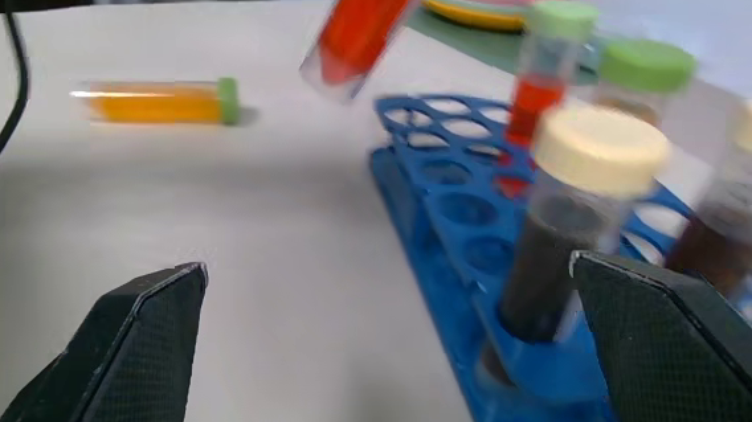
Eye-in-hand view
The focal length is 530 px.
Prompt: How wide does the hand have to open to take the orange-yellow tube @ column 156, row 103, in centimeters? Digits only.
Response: 3.0

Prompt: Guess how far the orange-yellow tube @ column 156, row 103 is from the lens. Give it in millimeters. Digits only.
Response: 388

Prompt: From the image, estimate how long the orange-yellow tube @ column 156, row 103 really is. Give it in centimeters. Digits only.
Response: 11.2

